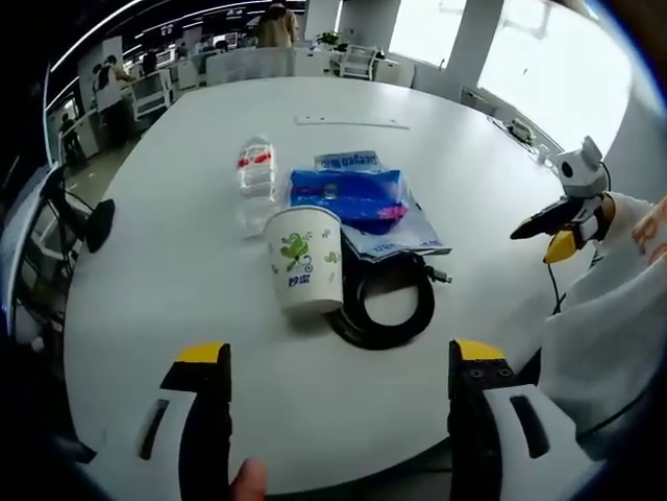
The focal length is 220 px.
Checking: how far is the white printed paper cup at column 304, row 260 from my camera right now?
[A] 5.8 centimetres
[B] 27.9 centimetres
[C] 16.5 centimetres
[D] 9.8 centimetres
[C] 16.5 centimetres

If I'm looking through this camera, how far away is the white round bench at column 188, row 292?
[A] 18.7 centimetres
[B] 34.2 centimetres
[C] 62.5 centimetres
[A] 18.7 centimetres

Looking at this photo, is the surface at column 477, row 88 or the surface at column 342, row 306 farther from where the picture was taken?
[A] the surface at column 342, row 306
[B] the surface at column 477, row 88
[B] the surface at column 477, row 88

